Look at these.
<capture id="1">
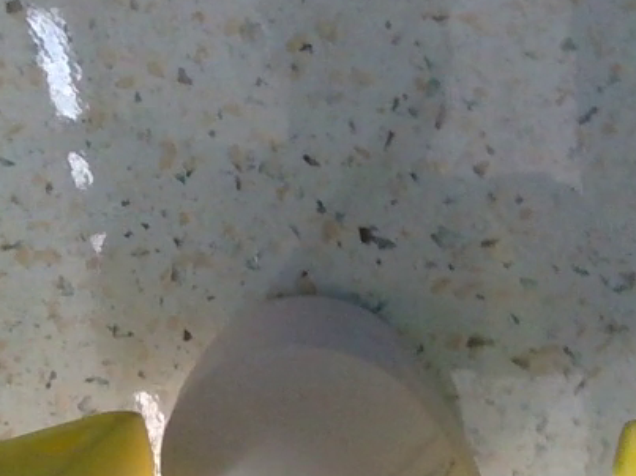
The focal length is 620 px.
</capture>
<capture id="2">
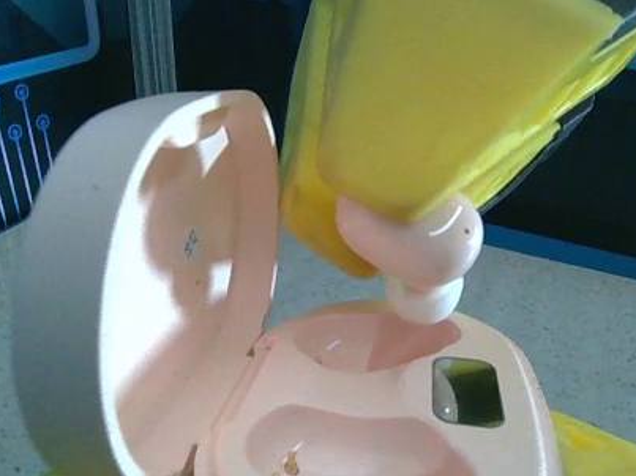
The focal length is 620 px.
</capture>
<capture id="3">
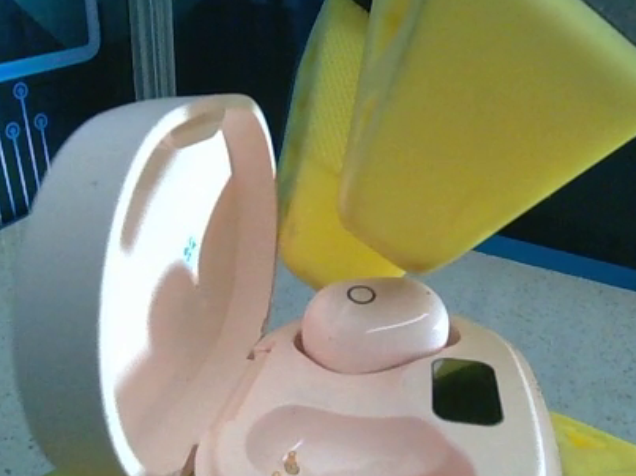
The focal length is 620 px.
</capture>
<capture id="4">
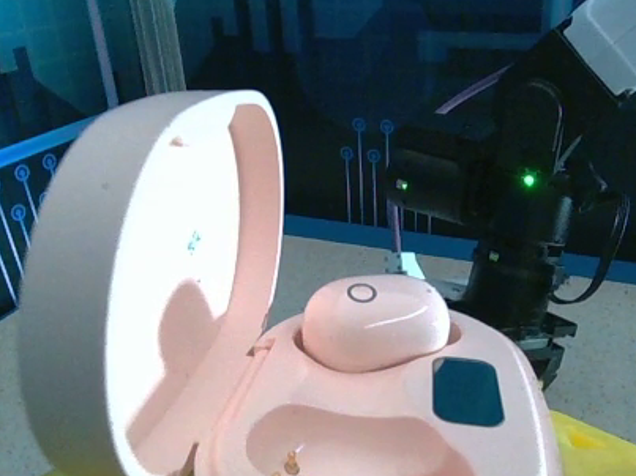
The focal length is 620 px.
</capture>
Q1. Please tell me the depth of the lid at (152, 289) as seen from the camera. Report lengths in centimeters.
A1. Around 8.6 cm

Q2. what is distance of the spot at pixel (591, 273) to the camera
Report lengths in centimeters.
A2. Around 66.0 cm

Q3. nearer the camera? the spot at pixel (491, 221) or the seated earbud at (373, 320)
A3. The seated earbud at (373, 320)

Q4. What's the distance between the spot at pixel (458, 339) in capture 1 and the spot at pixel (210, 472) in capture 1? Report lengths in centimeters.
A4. Around 4.6 cm

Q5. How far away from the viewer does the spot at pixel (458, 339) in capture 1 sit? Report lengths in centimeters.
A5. Around 10.5 cm

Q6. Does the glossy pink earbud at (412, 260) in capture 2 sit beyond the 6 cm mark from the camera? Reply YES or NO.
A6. YES

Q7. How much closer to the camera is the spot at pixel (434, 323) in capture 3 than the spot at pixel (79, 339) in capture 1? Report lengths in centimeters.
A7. 2.4 cm

